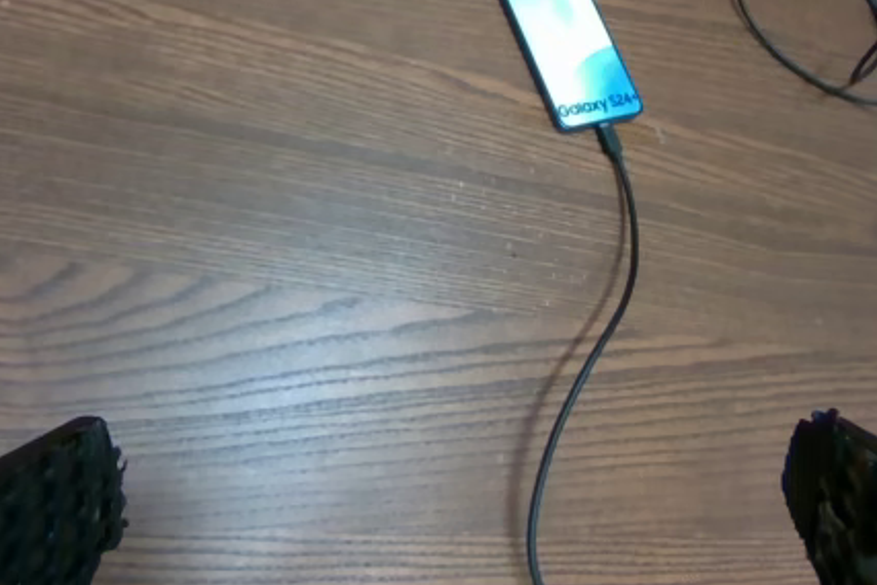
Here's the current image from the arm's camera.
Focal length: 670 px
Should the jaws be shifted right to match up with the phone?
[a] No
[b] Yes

[b] Yes

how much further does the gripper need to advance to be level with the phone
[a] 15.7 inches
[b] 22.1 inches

[a] 15.7 inches

